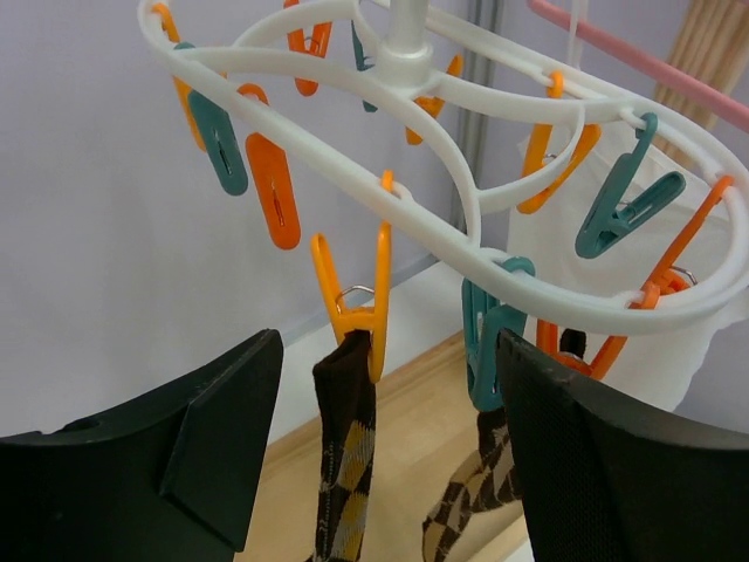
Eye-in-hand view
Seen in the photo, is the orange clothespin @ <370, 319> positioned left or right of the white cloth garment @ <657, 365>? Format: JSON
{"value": "left"}
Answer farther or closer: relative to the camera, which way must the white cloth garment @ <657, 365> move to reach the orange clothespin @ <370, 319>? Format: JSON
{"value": "closer"}
